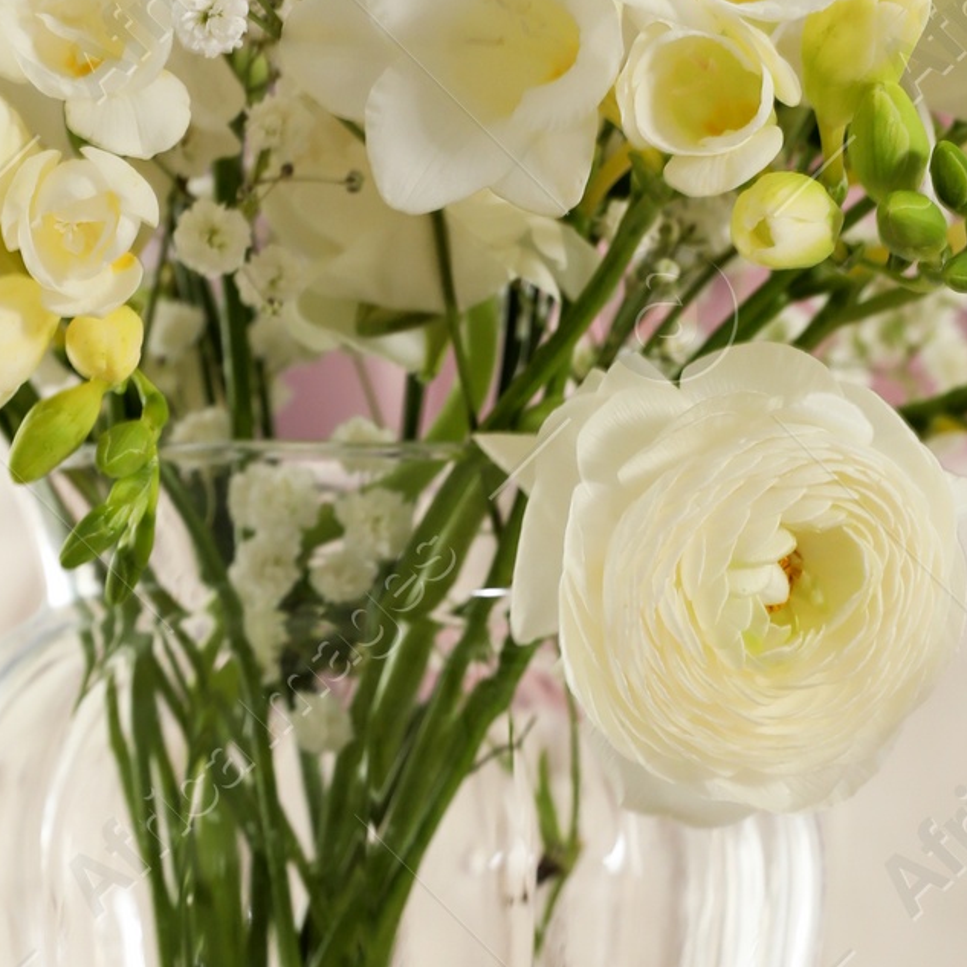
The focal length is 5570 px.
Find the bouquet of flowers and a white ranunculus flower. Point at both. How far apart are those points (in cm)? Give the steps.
Bouquet of flowers: at (462, 90), depth ≈ 73.2 cm
White ranunculus flower: at (741, 578), depth ≈ 70.2 cm
Offset across the image ≈ 7.3 cm
Depth offset = 73.2 - 70.2 = 3.0 cm
Distance = sqrt(offset across the image^2 + depth offset^2) = sqrt(7.3^2 + 3.0^2) = 7.9 cm
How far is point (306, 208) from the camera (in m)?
0.767
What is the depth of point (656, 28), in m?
0.726
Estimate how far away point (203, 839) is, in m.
0.773
